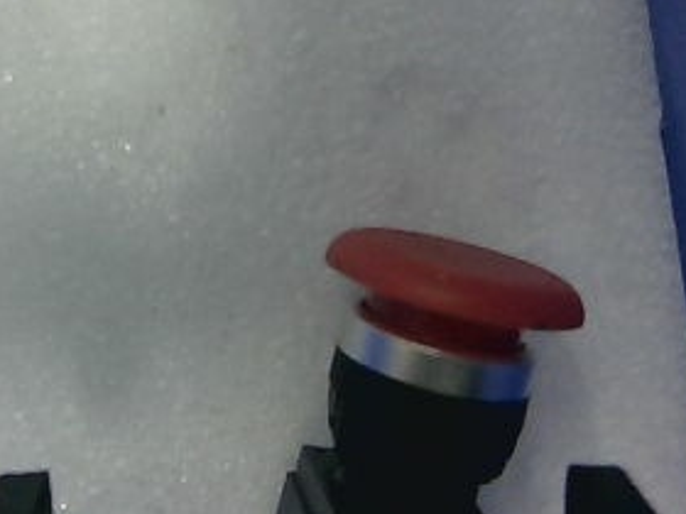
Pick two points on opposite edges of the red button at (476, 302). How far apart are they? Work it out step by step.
Physical span ≈ 3.6 cm
Endpoints: (330, 261), (568, 329)
Span in the image = √((568 - 330)² + (329 - 261)²) = 248 px
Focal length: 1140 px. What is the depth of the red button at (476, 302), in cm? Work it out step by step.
Distance from the camera = focal length · physical span / span in the image = 1140 · 3.6 / 248 = 16.5 cm
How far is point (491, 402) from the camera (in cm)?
16.6
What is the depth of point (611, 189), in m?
0.201
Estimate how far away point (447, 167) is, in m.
0.201
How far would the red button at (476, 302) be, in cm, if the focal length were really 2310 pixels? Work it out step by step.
Distance from the camera = focal length · physical span / span in the image = 2310 · 3.6 / 248 = 33.5 cm
